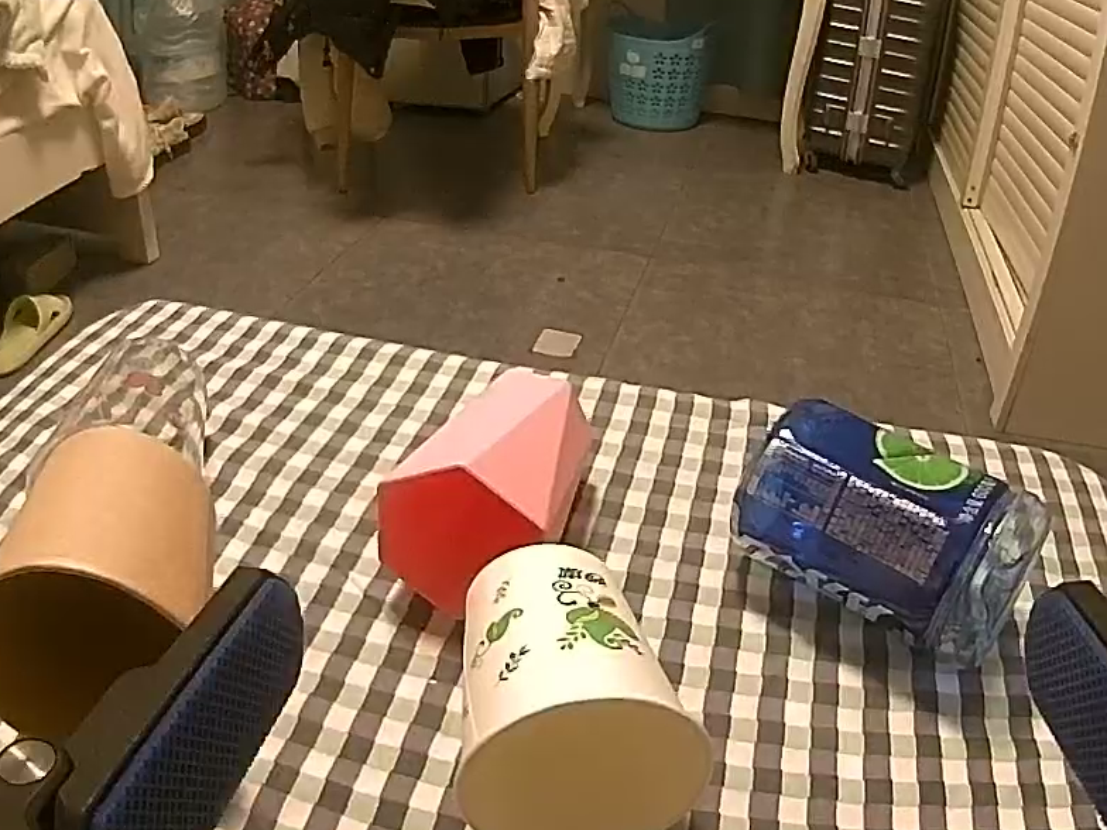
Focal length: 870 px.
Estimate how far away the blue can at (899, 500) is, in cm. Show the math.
Actual span ≈ 6.6 cm
Edge pixels: (847, 605), (928, 444)
Apparent span = √((928 − 847)² + (605 − 444)²) = 180 px
Depth = focal length × actual span ÷ apparent span = 870 × 6.6 ÷ 180 = 31.9 cm
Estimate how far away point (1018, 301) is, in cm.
152.1
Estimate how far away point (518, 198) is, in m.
2.006
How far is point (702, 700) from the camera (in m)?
0.283
